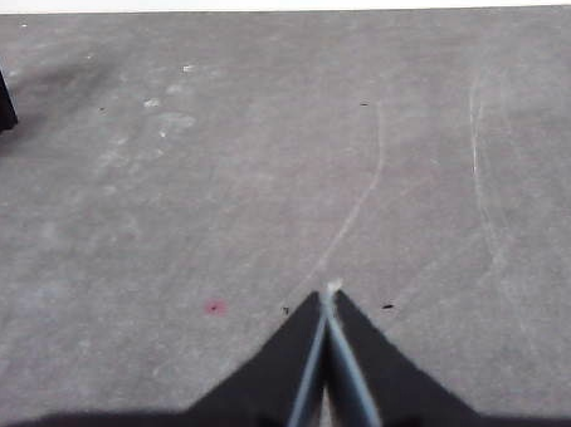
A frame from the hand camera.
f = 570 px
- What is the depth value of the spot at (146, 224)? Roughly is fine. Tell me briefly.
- The camera is 36 centimetres from the spot at (146, 224).
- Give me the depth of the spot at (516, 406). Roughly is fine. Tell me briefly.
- Close to 24 centimetres.
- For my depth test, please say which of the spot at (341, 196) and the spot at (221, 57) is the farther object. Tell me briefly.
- Probably the spot at (221, 57).
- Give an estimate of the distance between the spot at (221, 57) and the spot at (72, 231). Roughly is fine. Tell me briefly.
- Best guess: 29 centimetres.
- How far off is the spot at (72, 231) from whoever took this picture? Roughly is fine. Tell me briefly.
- Its depth is about 35 centimetres.
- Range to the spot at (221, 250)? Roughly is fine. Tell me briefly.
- 33 centimetres.
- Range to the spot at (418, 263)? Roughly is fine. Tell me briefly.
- I'd estimate 31 centimetres.
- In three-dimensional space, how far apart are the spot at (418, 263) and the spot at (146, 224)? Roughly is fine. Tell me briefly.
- The distance is about 17 centimetres.
